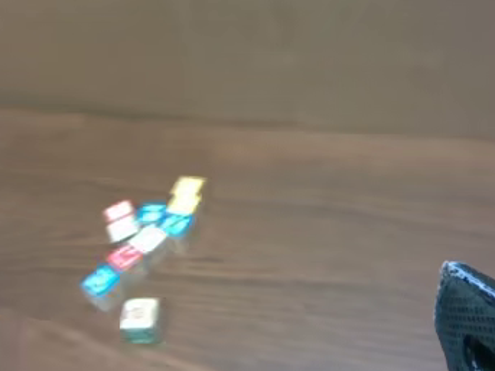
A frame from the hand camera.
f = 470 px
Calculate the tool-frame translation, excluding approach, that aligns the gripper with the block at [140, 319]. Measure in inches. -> Left: 2.6 inches / down: 11.5 inches.
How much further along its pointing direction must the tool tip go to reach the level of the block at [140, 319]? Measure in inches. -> 10.0 inches.
